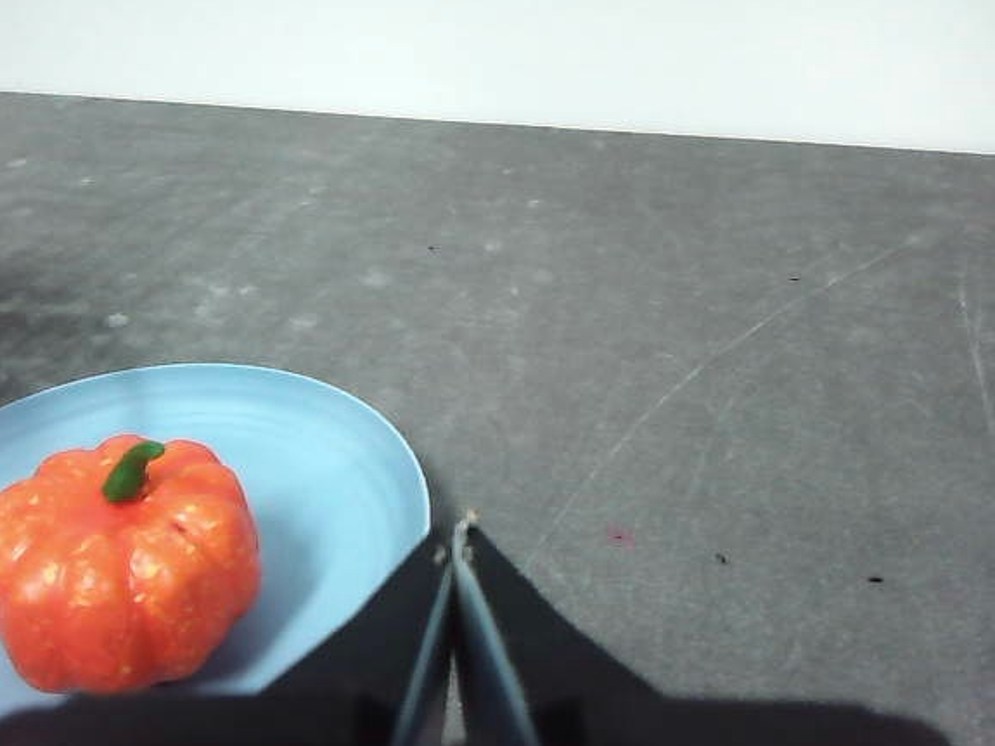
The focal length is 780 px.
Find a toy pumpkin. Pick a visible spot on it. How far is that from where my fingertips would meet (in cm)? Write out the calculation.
Where the fingertips would meet: at (454, 544), depth ≈ 13.4 cm
Toy pumpkin: at (120, 556), depth ≈ 21.1 cm
Forward = object depth - fingertip depth = 21.1 - 13.4 = 7.7 cm
Right of the fingertips ≈ -9.0 cm
Down from the fingertips ≈ 1.8 cm
Straight-line distance = √(forward² + right² + down²) = √(7.7² + (-9.0)² + 1.8²) = 12.0 cm
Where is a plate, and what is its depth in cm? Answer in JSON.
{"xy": [331, 478], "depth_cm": 31.5}
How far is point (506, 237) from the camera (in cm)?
52.2
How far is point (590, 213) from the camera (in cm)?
55.7
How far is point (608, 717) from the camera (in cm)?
5.6
